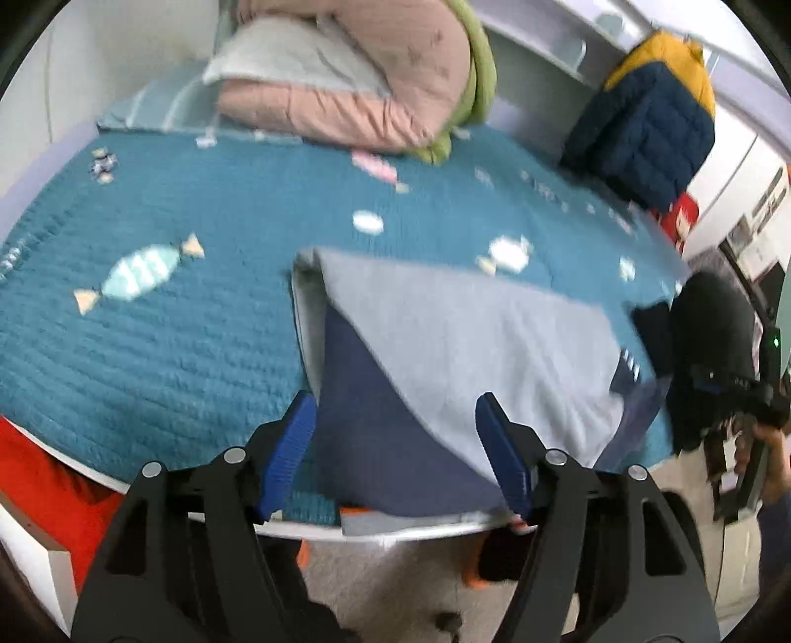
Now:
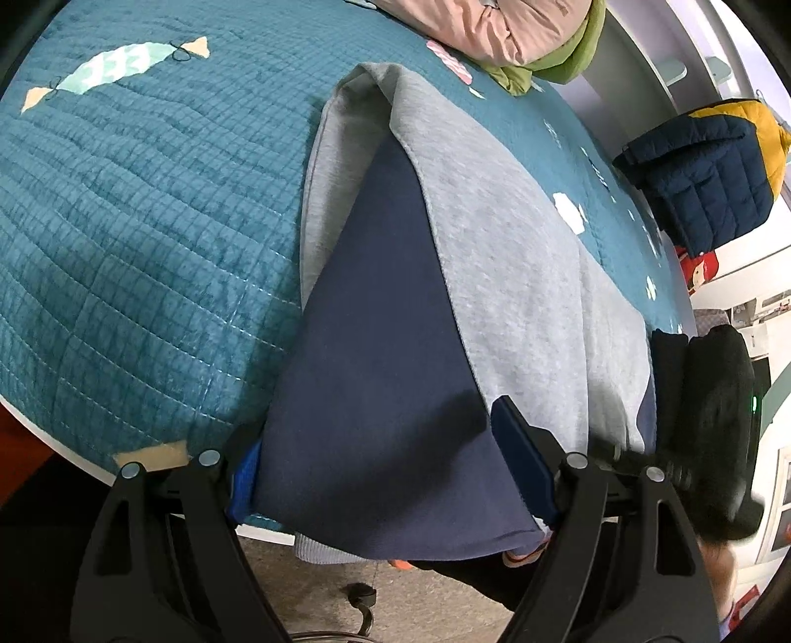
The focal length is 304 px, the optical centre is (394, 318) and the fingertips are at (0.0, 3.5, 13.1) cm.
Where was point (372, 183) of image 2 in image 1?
[330, 332]
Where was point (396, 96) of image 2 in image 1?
[323, 273]
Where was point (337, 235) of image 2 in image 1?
[322, 366]
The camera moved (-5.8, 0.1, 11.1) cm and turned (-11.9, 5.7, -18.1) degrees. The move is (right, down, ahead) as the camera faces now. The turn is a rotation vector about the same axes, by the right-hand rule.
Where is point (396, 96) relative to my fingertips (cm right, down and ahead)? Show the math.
Same point in image 1: (323, 273)
Lens distortion: too large to triangulate
Depth ≈ 13.6 cm
Right of the camera ≈ 0.1 cm
Down from the camera ≈ -12.4 cm
From the fingertips = (right, down, depth) - fingertips = (0.1, -12.4, 13.6) - (0.0, 3.5, 13.1) = (0.1, -15.9, 0.5) cm
Between the fingers? no
